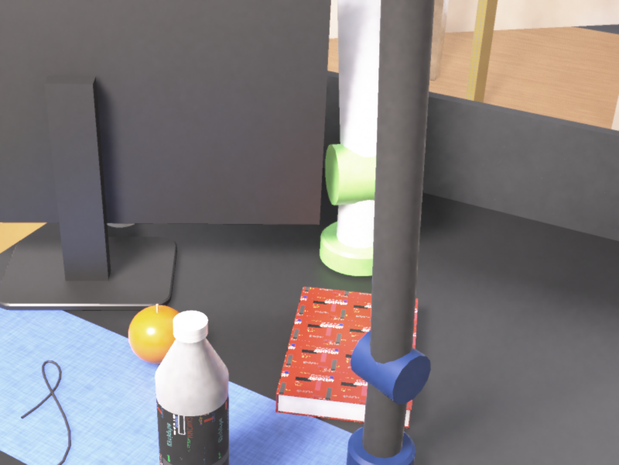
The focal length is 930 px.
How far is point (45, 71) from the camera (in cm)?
109.5
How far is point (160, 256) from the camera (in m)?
1.27
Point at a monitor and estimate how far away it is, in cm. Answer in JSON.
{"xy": [152, 135], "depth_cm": 114.3}
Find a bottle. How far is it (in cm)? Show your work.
Location: (193, 397)
Edge pixels: (155, 387), (228, 387)
Apparent size = 228 - 155 = 73 px
Physical size ~ 6.5 cm
Distance = focal length * physical size / apparent size = 930 * 6.5 / 73 = 82.8 cm
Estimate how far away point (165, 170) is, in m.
1.17
